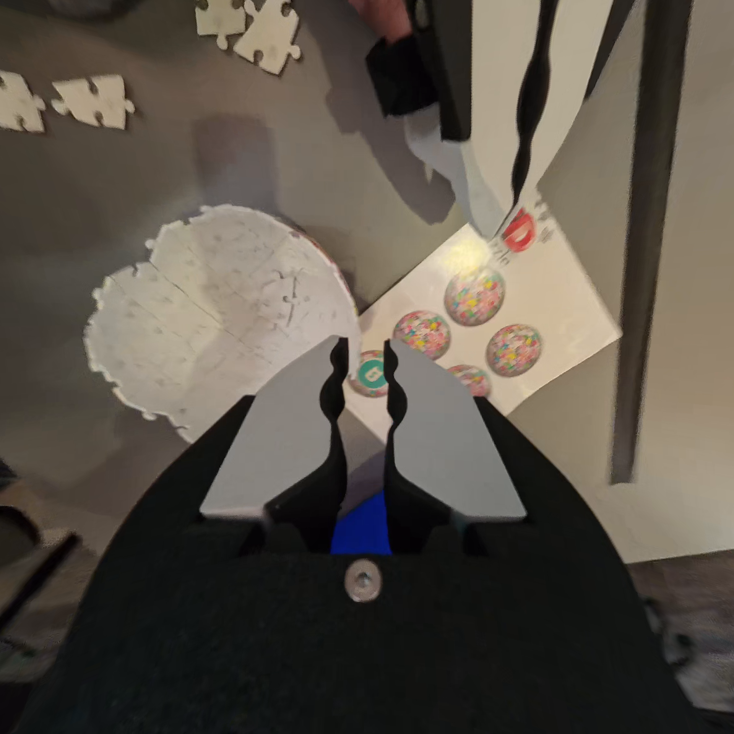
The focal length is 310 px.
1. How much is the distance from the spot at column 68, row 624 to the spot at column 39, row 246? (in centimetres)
251.5 cm
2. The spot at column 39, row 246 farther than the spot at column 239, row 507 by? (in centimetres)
15.7 cm
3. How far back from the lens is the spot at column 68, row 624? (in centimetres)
168.4 cm
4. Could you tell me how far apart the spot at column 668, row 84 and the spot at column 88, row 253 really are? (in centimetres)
38.7 cm
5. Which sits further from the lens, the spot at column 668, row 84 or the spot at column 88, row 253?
The spot at column 88, row 253
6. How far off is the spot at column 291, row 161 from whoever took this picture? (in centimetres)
19.8 cm
